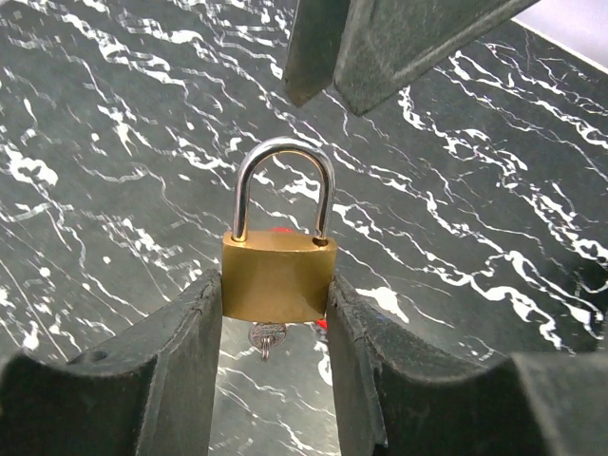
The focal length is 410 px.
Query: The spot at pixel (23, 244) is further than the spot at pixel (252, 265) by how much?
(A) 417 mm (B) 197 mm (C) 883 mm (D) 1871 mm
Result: B
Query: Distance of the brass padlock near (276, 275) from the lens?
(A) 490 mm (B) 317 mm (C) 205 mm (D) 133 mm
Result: D
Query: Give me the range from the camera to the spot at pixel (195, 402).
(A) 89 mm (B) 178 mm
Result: A
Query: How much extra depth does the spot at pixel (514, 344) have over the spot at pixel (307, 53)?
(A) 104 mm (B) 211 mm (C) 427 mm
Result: B
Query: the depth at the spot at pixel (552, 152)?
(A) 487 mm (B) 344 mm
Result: A
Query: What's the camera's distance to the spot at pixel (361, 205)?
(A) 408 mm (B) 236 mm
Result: A
